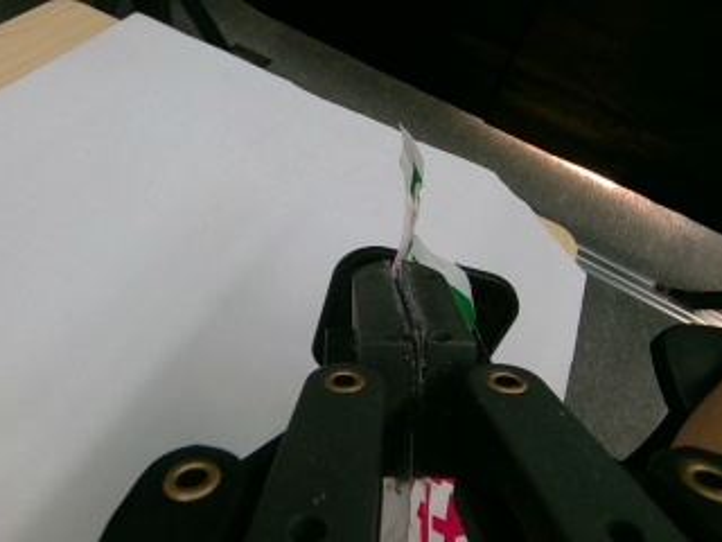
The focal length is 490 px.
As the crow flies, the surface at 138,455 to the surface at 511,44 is 1240 millimetres.
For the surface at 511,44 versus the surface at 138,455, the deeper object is the surface at 511,44.
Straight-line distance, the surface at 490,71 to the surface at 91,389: 1252 millimetres.
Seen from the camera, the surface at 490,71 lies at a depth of 1272 millimetres.
